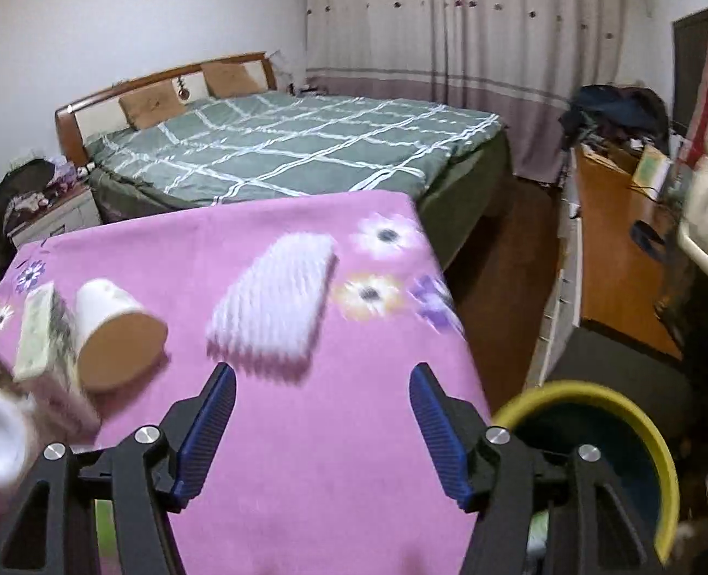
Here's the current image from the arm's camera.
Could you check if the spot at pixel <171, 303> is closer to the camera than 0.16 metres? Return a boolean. False
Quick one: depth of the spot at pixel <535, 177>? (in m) About 2.462 metres
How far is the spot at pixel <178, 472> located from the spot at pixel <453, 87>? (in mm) About 3124 millimetres
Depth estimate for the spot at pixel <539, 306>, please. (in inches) About 56.6 inches
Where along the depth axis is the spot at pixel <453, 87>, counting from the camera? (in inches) About 96.5 inches
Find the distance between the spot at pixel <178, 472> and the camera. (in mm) About 61 millimetres
